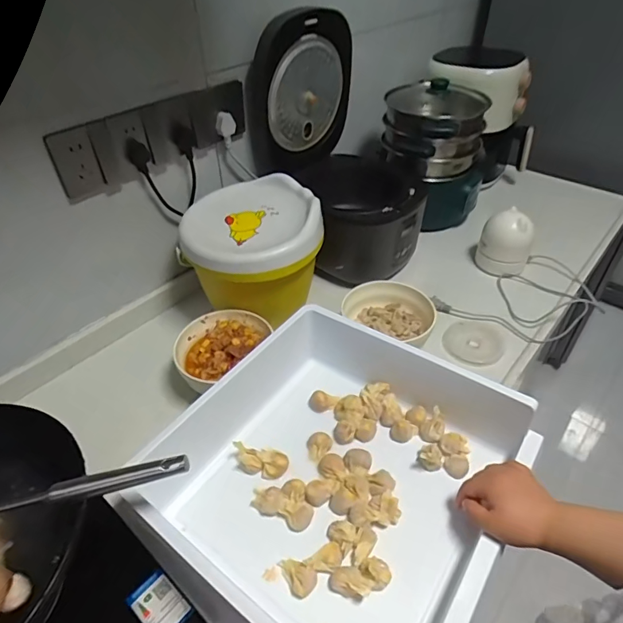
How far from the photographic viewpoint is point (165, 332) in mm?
800

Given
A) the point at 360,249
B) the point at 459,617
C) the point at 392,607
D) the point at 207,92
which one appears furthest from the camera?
the point at 360,249

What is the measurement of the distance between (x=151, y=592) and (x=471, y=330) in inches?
24.77

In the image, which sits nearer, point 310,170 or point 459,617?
point 459,617

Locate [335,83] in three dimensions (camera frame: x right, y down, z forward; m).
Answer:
(0.047, -0.452, 0.884)

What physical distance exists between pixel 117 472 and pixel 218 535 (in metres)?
0.305

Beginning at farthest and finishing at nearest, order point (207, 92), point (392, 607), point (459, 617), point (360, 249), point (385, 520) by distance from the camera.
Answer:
point (360, 249) → point (207, 92) → point (385, 520) → point (392, 607) → point (459, 617)

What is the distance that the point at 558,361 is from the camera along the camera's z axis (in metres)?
1.765

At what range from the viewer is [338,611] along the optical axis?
1.581 feet

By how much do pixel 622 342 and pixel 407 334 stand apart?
1497 millimetres

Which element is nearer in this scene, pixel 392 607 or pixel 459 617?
pixel 459 617

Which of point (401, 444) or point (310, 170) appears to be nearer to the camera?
point (401, 444)

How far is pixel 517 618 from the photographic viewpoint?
1.248 meters

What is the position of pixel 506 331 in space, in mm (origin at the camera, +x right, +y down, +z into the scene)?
(355, 36, 812)

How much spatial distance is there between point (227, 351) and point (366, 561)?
13.60 inches

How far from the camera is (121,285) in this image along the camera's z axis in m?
0.791

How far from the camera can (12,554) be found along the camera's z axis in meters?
0.455

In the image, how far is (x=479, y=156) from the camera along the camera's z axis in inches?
40.01

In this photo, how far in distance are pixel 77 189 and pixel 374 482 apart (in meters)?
0.588

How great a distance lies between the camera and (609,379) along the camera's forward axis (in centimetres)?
174.3

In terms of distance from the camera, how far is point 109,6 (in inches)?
25.83

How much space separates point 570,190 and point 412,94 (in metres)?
0.589

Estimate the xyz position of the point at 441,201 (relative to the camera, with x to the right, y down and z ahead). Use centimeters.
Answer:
(30.0, -25.5, 102.9)
